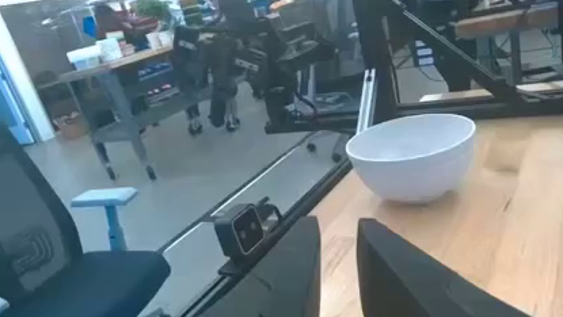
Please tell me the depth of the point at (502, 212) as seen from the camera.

It's roughly 1.5ft from the lens.

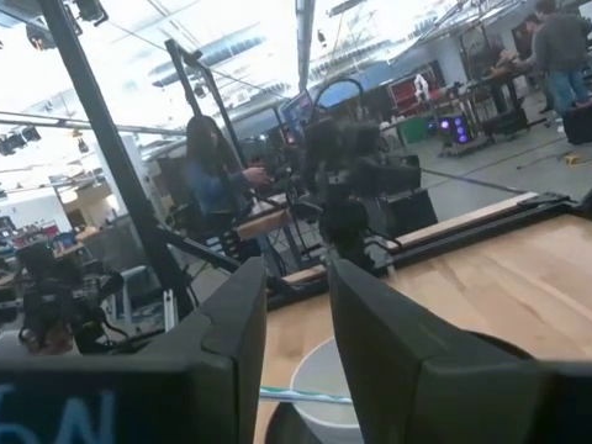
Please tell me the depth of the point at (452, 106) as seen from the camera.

It's roughly 17.2ft from the lens.

